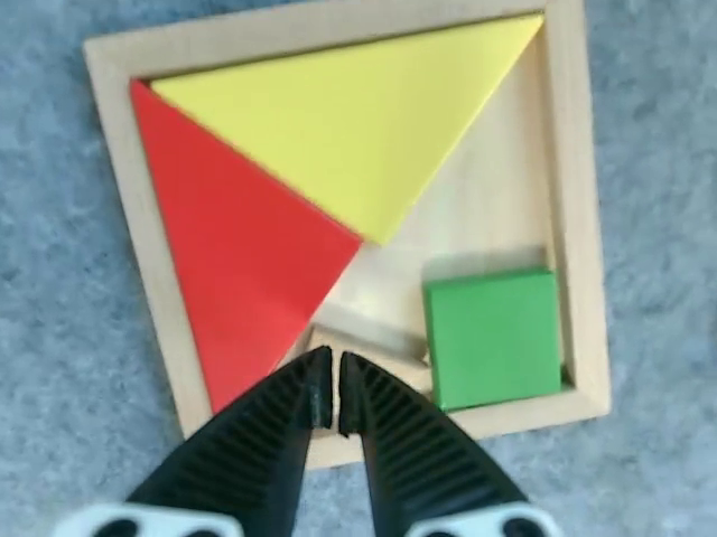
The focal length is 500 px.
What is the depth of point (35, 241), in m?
0.134
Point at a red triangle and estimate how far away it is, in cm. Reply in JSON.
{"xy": [242, 274], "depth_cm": 13.1}
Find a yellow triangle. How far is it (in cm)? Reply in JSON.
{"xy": [360, 118], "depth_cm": 12.5}
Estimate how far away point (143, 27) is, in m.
0.126
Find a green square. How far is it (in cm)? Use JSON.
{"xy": [493, 336], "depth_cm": 13.8}
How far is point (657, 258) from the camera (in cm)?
14.7
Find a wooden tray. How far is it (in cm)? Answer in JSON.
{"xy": [577, 200], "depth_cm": 13.4}
